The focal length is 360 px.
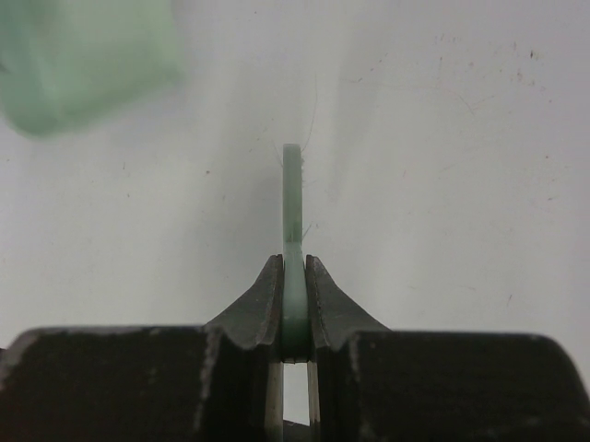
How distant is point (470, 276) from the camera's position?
38.4cm

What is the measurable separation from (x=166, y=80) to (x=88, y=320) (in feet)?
0.998

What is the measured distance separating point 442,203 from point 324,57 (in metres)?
0.225

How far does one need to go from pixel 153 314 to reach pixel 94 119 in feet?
0.837

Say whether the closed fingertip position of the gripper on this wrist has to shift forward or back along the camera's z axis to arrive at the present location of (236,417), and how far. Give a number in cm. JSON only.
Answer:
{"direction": "back", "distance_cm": 10.3}

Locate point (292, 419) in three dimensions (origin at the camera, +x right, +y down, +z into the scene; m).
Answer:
(-0.002, 0.215, 0.379)

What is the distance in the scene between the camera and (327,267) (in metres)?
0.398

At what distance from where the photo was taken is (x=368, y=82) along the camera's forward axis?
0.430 m

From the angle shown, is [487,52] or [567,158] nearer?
[567,158]

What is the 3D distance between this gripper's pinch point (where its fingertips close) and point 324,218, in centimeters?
26.0

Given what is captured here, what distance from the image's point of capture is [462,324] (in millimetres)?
377

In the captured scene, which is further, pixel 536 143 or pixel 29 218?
pixel 29 218

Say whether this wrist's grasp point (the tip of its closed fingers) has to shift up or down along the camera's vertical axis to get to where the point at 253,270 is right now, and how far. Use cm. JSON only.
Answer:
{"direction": "down", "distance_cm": 4.1}

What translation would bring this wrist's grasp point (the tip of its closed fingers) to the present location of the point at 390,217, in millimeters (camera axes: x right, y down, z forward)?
(107, -17, 251)

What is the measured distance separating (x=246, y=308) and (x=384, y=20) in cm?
45.9

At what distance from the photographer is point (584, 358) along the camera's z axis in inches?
14.25

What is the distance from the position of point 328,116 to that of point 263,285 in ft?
1.152

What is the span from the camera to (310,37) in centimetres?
44.7

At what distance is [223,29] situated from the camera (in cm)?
45.9

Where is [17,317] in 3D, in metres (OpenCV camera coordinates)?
(-0.324, 0.117, 0.417)

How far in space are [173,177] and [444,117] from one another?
1.066 ft

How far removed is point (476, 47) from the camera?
42.6cm

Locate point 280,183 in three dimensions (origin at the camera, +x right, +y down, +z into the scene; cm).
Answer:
(-1.7, -4.0, 41.8)

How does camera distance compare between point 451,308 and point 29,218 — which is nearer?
point 451,308

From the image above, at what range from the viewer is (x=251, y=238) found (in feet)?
1.347
